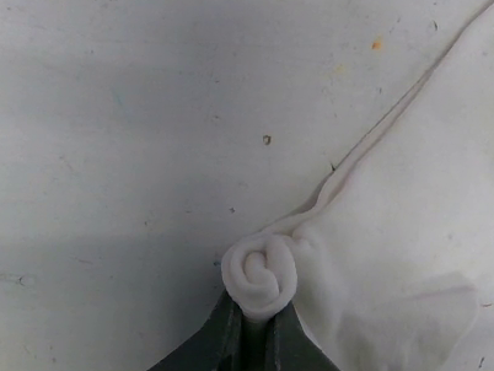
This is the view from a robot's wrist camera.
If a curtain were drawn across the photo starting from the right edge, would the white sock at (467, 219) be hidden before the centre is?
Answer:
yes
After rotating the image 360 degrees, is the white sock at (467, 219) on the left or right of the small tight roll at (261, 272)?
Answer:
right
